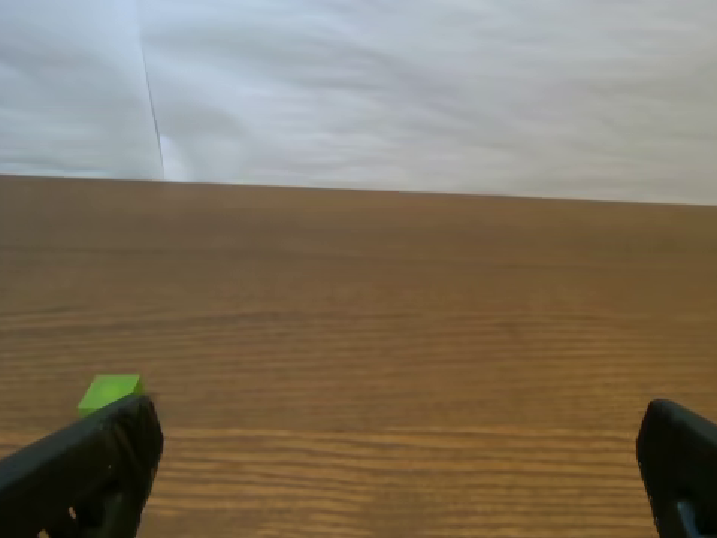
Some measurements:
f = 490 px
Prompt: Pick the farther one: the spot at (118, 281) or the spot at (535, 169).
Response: the spot at (535, 169)

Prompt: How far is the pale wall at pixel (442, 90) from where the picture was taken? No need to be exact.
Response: 22 in

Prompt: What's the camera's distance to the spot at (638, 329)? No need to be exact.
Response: 16 in

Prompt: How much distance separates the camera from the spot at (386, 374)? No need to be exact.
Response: 14 in

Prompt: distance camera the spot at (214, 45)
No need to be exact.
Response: 21 in

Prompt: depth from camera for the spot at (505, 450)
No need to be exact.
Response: 12 in

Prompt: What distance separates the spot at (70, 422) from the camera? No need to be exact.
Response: 12 in

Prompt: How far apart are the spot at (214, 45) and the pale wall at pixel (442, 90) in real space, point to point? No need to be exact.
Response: 10 in

